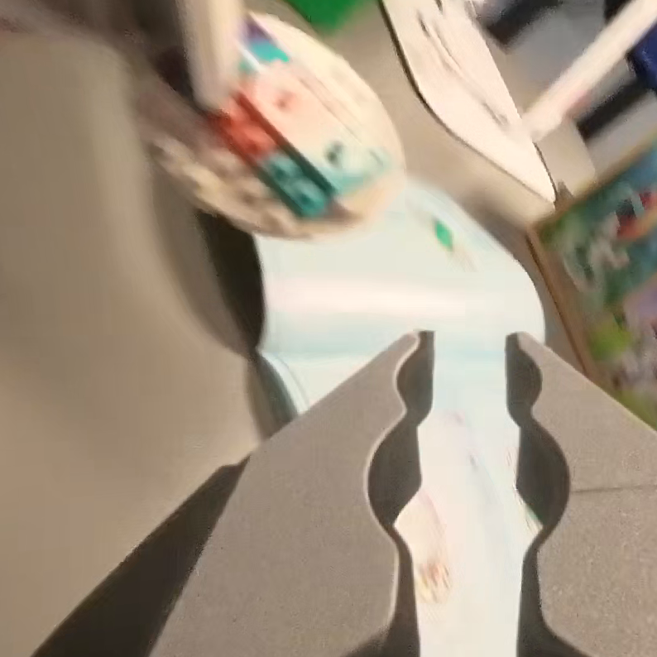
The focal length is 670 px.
Measured in 3D, the distance from the spot at (501, 435) to the spot at (513, 399) is 15.7 cm.
The spot at (105, 496) has a depth from the camera of 15.7 cm.
In camera coordinates, the spot at (501, 435) has a depth of 27.0 cm.
